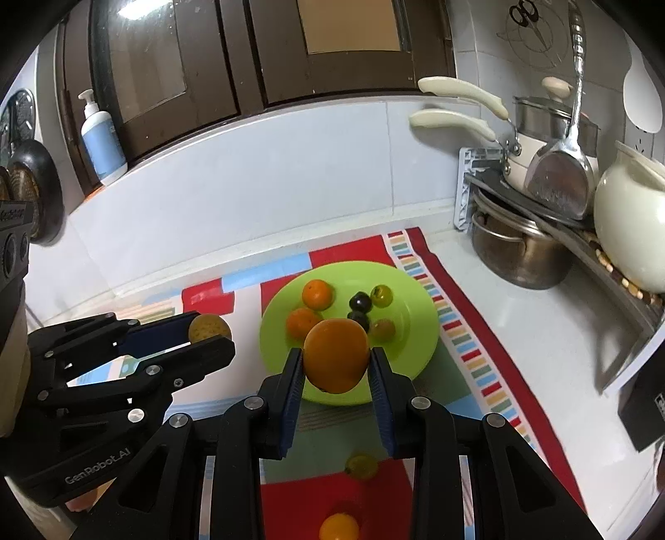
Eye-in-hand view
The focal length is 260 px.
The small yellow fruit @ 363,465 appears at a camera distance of 0.177 m.
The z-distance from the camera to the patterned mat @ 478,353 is 0.262 m.
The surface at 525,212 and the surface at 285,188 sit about 0.345 m from each other.
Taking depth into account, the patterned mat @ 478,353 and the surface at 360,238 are 0.263 m apart.
